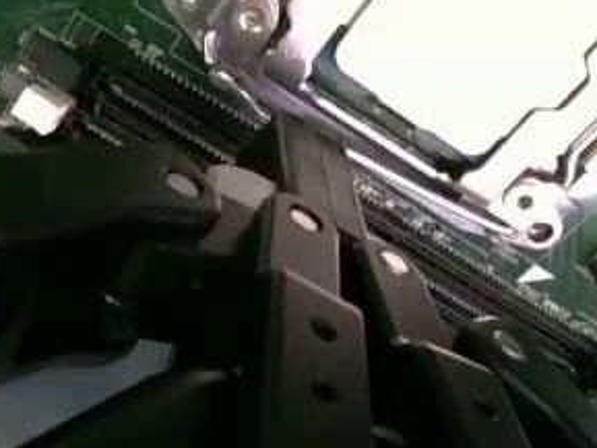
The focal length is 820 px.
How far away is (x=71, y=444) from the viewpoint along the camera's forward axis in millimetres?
75

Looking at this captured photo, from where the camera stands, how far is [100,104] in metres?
0.160

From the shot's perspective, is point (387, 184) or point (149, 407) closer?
point (149, 407)

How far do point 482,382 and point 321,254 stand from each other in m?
0.028

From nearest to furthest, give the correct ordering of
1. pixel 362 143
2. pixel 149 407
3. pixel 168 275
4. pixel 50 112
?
pixel 149 407, pixel 168 275, pixel 50 112, pixel 362 143

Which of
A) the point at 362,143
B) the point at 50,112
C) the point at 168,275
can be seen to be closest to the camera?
the point at 168,275

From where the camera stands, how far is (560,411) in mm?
112

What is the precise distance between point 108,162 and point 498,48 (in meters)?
0.083

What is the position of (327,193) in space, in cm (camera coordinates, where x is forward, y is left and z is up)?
(13.7, -0.5, 0.5)

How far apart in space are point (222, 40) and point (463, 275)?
0.080 meters

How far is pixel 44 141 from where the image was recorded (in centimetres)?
16.1

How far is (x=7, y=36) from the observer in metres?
0.160

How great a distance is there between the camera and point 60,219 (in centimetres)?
9.5

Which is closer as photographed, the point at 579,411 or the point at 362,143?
the point at 579,411

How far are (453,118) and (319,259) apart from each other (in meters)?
0.064

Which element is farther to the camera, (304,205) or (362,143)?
(362,143)

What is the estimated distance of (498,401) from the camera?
0.101 m

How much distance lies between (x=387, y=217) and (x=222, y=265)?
80 millimetres

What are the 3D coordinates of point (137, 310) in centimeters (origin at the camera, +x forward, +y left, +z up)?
(11.0, 2.2, -1.2)

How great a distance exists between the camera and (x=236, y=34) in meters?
0.157

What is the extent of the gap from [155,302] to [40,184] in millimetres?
23

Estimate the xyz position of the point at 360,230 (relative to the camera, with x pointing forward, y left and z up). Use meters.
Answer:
(0.133, -0.010, -0.001)

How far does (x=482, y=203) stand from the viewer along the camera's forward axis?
0.179 meters
